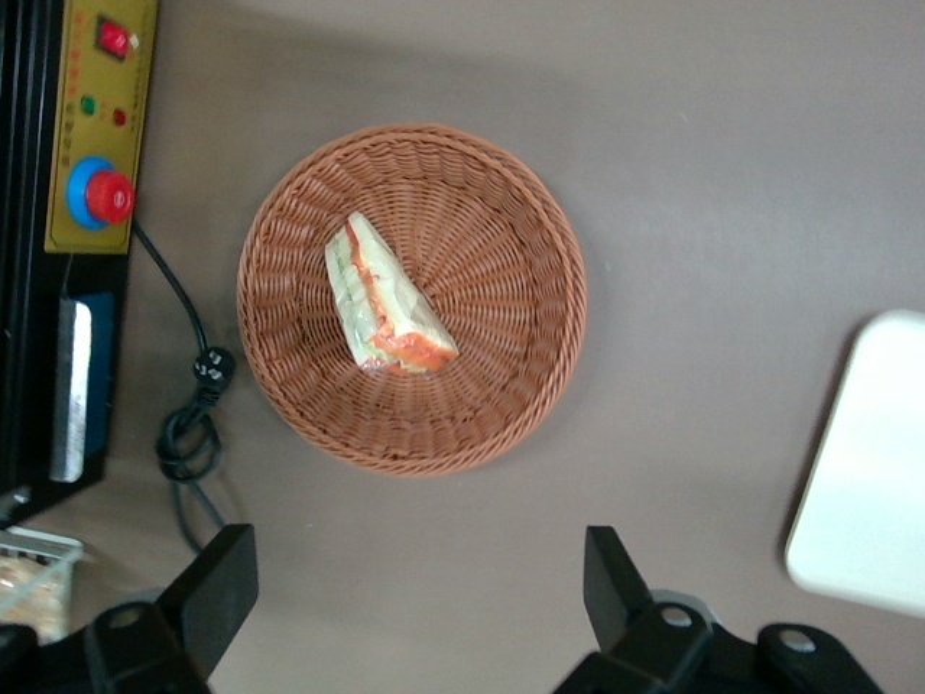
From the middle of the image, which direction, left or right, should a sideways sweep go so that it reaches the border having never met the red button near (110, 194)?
Right.
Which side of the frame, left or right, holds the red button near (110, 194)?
Left.
